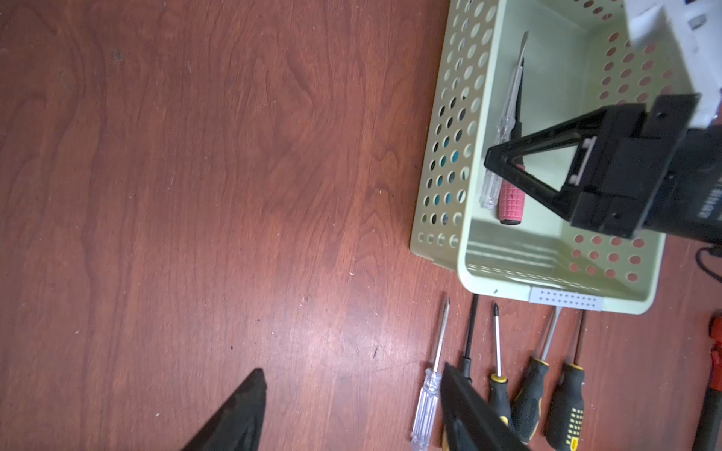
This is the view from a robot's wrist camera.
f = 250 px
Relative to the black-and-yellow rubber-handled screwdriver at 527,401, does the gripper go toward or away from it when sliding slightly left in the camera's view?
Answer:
away from
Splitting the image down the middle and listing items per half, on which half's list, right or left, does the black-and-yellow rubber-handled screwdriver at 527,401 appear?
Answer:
right
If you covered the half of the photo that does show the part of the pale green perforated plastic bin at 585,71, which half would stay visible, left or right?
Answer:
left
